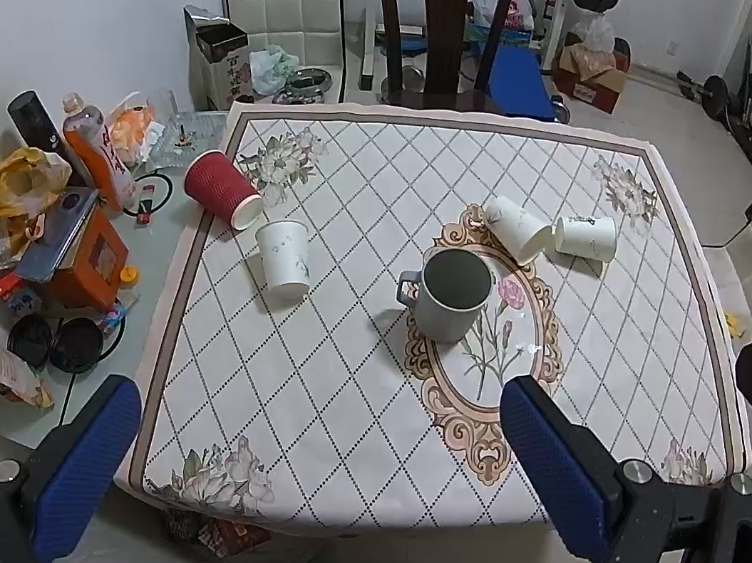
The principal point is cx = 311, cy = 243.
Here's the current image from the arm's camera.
**What is the camera-relative position of the grey mug, in millimetres, with the axes x right, y down, z forward?**
(162, 40, 501)

